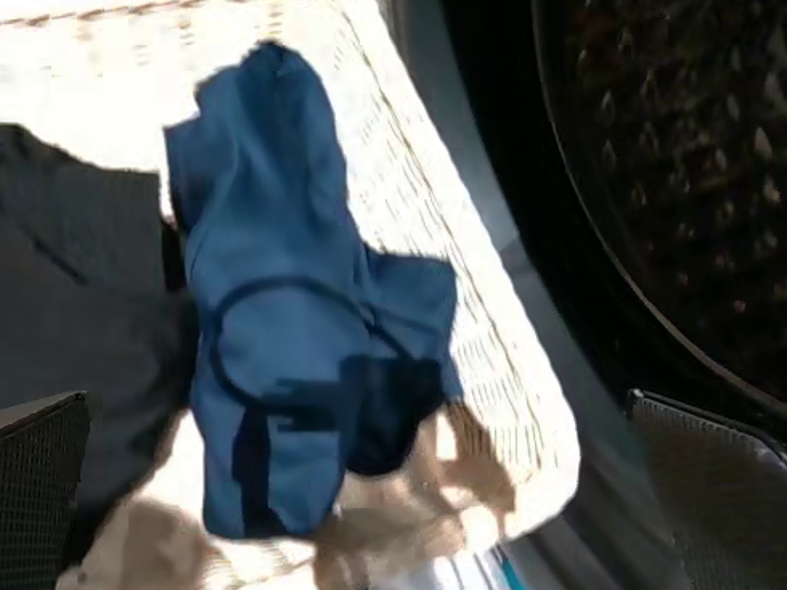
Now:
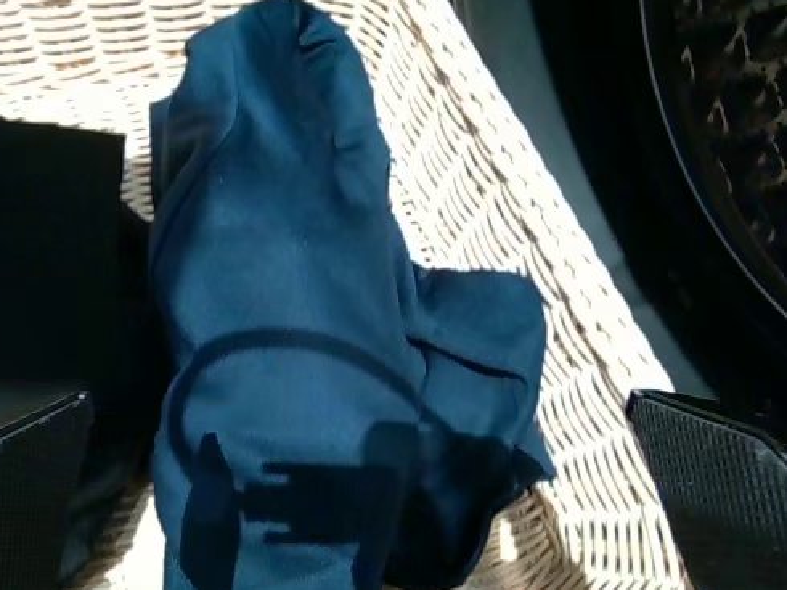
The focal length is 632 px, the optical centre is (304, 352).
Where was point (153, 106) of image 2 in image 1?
[167, 131]
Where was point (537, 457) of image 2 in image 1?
[451, 384]
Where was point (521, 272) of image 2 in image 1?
[441, 254]
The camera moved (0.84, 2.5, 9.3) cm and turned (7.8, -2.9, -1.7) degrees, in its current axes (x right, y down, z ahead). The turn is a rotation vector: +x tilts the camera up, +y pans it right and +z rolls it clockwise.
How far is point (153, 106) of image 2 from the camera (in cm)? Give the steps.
Match in image 1: (167, 131)
Lens distortion: small
Without the rotation = (167, 131) rotated by (-7.8, 2.9, 1.7) degrees = (210, 222)
Parallax in y = 222 - 106 = 116 px
Pixels from centre = 222 - 352 = -130 px
Depth = (focal length × move down - pixels from centre × move ahead) / parallax = (632 × 2.5 - (-130) × 9.3) / 116 = (1580 - (-1209)) / 116 = 2789 / 116 = 24.0 cm
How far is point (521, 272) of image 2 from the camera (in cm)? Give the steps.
Match in image 1: (441, 254)
Lens distortion: small
Without the rotation = (441, 254) rotated by (-7.8, 2.9, 1.7) degrees = (475, 345)
Parallax in y = 345 - 272 = 73 px
Pixels from centre = 345 - 352 = -7 px
Depth = (focal length × move down - pixels from centre × move ahead) / parallax = (632 × 2.5 - (-7) × 9.3) / 73 = (1580 - (-65.1)) / 73 = 1645.1 / 73 = 22.5 cm
